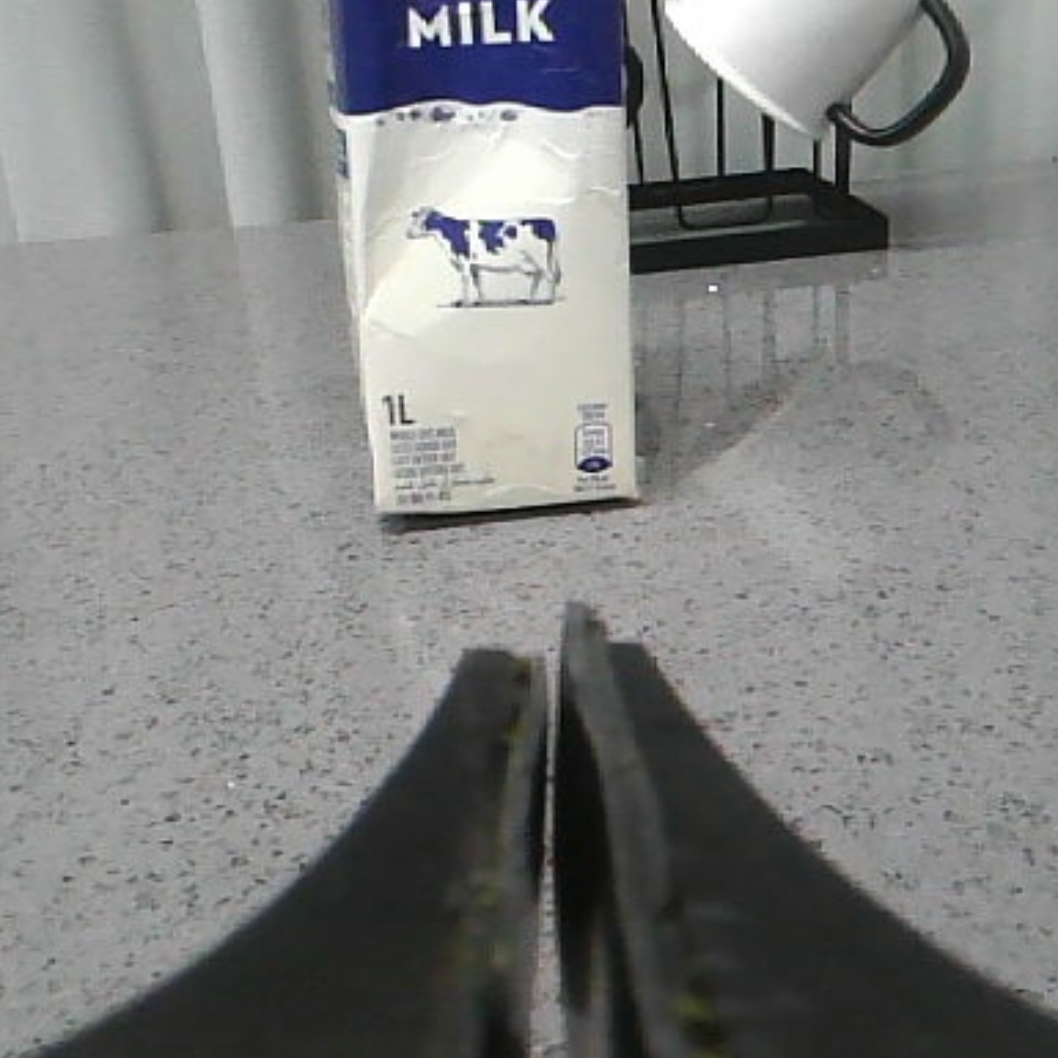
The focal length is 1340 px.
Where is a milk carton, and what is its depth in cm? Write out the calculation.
Pixel: (485, 155)
Endpoints: (339, 173), (624, 154)
Apparent size = sqrt((624 - 339)^2 + (173 - 154)^2) = 286 px
True size: about 7.2 cm
Distance from the camera = focal length * true size / apparent size = 1340 * 7.2 / 286 = 33.7 cm
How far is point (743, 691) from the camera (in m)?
0.285
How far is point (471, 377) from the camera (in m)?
0.357
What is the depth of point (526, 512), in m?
0.378
